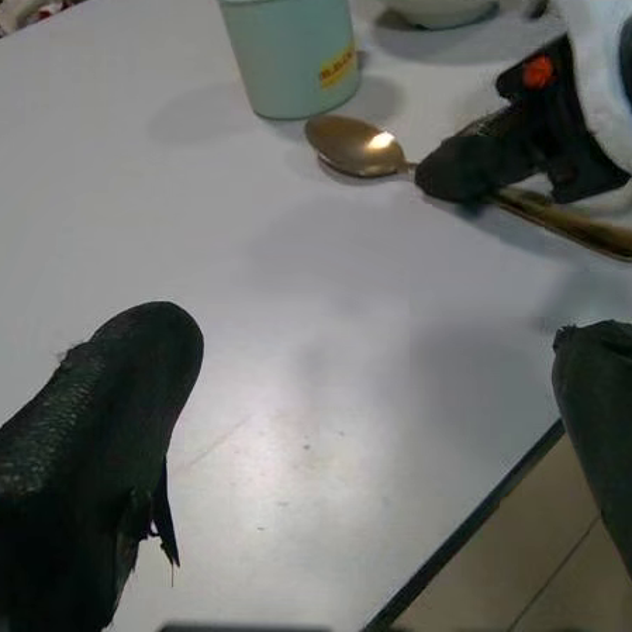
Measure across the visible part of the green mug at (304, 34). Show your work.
Real span ≈ 7.5 cm
Edge pixels: (230, 44), (352, 28)
Apparent span = √((352 − 230)² + (44 − 28)²) = 123 px
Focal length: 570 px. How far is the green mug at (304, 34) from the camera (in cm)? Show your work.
Depth = focal length × real span ÷ apparent span = 570 × 7.5 ÷ 123 = 34.8 cm
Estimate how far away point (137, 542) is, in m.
0.075
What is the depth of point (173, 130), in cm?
39.5
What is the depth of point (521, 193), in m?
0.284
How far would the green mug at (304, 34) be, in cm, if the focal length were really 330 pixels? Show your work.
Depth = focal length × real span ÷ apparent span = 330 × 7.5 ÷ 123 = 20.1 cm
